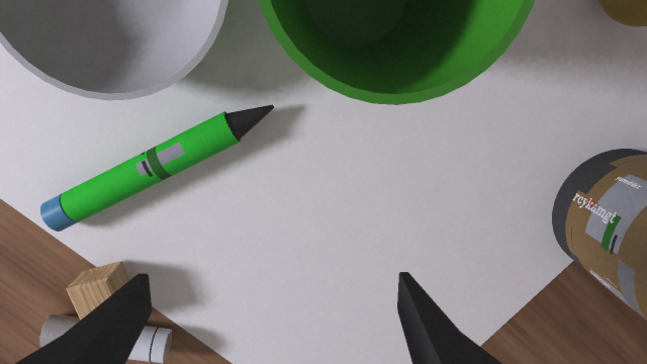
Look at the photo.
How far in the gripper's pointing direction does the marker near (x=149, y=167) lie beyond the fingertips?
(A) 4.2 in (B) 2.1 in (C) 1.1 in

A

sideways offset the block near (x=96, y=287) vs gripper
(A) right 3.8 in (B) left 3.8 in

B

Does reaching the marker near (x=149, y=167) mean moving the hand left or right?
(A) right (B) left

B

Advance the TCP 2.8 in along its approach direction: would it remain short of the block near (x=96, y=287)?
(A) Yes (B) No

A

